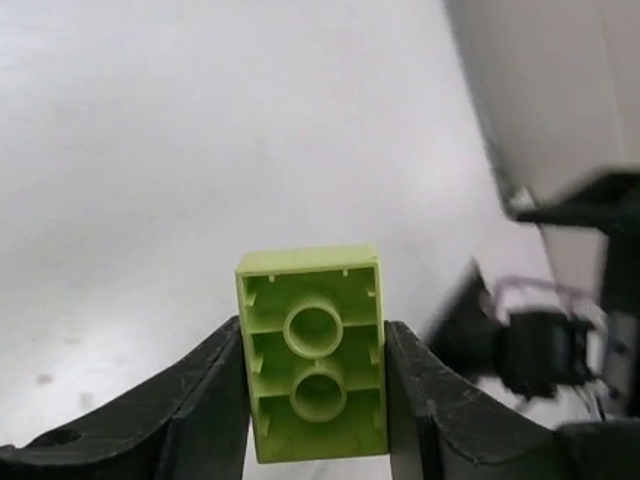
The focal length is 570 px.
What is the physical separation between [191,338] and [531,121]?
56.2 cm

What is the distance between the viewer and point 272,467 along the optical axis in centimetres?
41.7

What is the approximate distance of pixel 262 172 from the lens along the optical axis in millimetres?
430

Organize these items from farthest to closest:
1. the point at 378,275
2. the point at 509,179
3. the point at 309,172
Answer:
the point at 509,179
the point at 309,172
the point at 378,275

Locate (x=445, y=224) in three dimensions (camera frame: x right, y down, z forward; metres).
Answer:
(0.140, -0.017, 0.631)

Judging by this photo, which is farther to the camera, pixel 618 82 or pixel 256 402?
pixel 618 82

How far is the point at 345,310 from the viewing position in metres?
0.134

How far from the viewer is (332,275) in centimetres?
13.3

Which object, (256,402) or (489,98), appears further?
(489,98)

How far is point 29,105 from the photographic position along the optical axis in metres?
0.307

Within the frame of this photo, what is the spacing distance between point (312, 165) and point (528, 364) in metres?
0.266

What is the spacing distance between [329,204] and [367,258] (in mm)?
355

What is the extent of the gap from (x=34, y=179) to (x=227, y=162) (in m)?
0.133

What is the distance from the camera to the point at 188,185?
0.380 metres

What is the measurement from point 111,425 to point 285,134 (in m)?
0.386

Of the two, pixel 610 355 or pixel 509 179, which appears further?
pixel 509 179

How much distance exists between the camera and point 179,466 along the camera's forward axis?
0.077 metres

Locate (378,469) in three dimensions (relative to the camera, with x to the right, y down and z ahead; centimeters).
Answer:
(5.4, 21.0, 50.9)

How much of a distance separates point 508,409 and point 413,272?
1.630 feet

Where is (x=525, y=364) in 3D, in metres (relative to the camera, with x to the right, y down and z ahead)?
(0.189, 0.114, 0.510)

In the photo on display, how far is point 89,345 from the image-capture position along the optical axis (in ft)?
1.057

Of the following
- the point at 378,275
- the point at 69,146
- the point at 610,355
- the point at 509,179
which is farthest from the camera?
the point at 509,179

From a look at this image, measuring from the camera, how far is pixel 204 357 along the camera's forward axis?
0.113 m
